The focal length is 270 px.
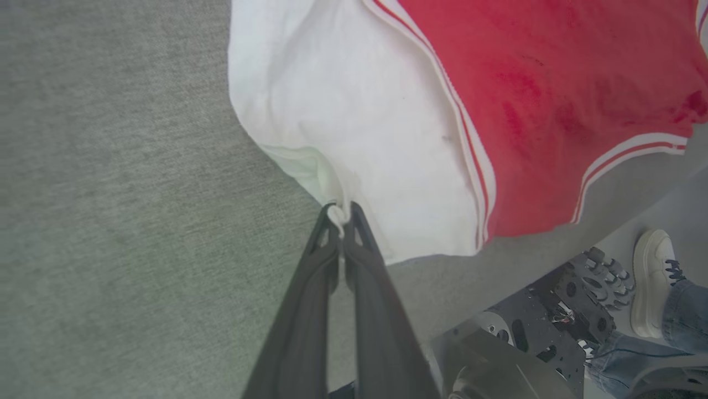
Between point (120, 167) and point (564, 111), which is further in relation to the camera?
point (564, 111)

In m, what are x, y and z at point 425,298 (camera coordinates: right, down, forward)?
(0.040, 0.060, 0.152)

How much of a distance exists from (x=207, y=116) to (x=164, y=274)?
6.6cm

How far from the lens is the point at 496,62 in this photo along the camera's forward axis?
140 millimetres

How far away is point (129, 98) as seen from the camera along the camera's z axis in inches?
4.01

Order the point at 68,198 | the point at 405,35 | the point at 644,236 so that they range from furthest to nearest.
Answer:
the point at 644,236 > the point at 405,35 > the point at 68,198

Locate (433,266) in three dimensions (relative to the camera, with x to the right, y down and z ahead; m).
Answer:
(0.044, 0.042, 0.150)

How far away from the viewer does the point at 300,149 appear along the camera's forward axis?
0.383ft

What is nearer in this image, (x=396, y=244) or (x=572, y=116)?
(x=396, y=244)

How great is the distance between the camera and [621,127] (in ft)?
0.577

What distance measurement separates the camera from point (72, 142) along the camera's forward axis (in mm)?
97

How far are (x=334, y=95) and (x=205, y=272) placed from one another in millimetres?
94

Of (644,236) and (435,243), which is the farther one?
(644,236)

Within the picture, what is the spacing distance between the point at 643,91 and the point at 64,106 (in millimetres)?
311

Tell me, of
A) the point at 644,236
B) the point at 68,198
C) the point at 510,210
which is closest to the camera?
the point at 68,198

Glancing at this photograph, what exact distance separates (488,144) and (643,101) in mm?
135

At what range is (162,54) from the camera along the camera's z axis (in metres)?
0.105

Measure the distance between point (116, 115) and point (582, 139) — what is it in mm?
242

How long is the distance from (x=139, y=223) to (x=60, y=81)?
0.061 m

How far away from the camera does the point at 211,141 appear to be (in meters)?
0.111

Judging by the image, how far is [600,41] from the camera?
0.547 feet

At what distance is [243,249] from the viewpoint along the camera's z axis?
11.7 cm

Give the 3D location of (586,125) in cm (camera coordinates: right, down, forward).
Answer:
(14.1, -4.0, 16.0)
